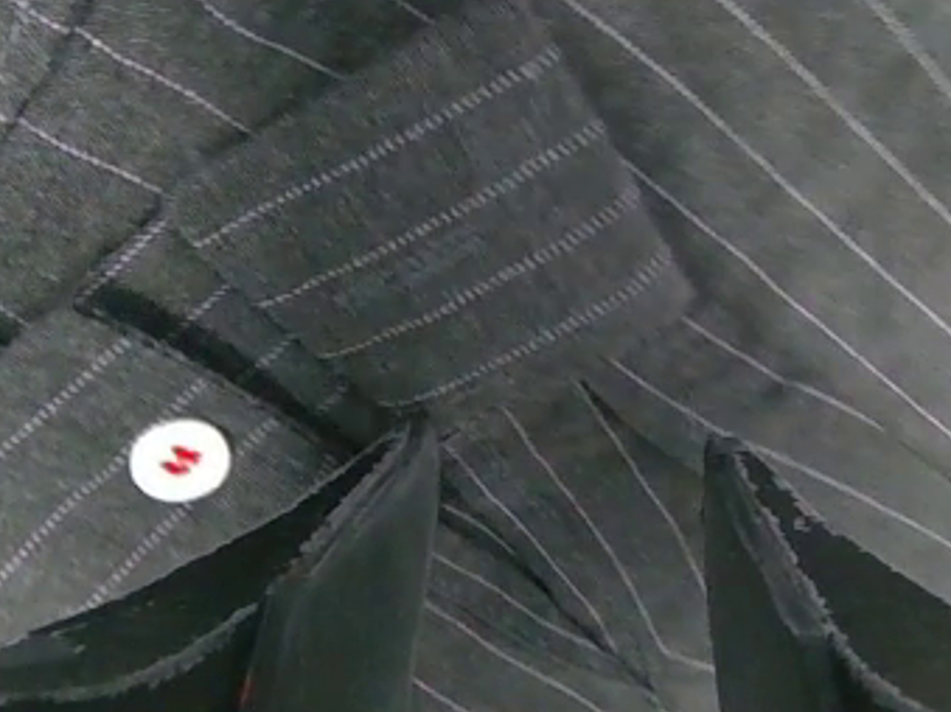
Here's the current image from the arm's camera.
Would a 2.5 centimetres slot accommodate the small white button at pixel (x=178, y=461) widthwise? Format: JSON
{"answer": true}

